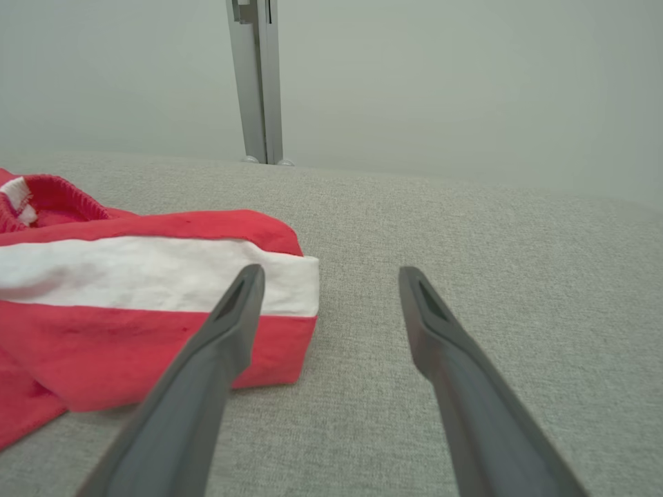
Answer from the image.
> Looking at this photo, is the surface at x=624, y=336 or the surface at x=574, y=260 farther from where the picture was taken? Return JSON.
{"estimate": "surface at x=574, y=260"}
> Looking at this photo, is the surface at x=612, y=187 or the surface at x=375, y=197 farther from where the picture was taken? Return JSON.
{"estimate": "surface at x=612, y=187"}
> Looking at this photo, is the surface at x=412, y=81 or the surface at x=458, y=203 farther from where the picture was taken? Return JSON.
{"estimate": "surface at x=412, y=81"}
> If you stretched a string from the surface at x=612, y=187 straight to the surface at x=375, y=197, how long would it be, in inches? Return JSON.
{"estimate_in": 23.0}
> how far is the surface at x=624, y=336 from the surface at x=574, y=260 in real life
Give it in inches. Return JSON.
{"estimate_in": 2.7}
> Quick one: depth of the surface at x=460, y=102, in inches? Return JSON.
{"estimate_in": 22.4}
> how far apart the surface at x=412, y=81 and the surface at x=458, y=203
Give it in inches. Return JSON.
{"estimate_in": 13.2}
